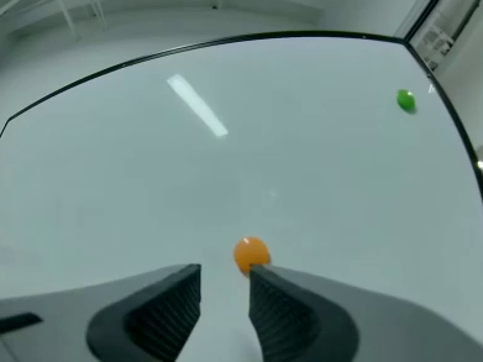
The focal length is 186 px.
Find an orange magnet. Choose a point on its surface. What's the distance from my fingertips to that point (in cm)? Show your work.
Where the fingertips would meet: at (212, 255), depth ≈ 10.7 cm
Orange magnet: at (251, 255), depth ≈ 15.8 cm
Ahead = object depth - fingertip depth = 15.8 - 10.7 = 5.1 cm
Right of the fingertips ≈ 3.2 cm
Down from the fingertips ≈ 2.6 cm
Distance = sqrt(ahead^2 + right^2 + down^2) = sqrt(5.1^2 + 3.2^2 + 2.6^2) = 6.6 cm
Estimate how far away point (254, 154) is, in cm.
19.8
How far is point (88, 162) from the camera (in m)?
0.24
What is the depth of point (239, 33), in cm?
141.4
